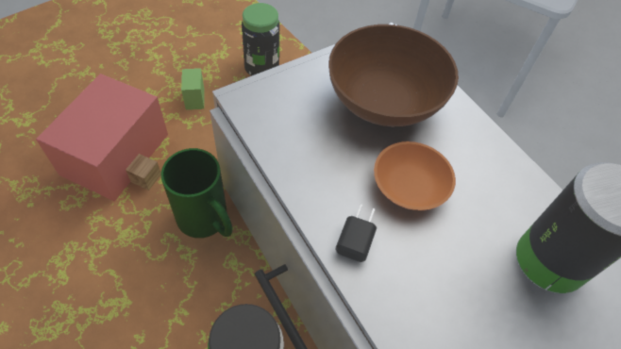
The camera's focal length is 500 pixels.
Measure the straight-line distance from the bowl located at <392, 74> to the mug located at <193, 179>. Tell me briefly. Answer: 29.4 centimetres or so.
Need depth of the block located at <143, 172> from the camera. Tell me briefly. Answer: Somewhere near 69.3 centimetres.
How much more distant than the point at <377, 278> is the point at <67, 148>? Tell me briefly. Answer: I'd say 17.0 centimetres.
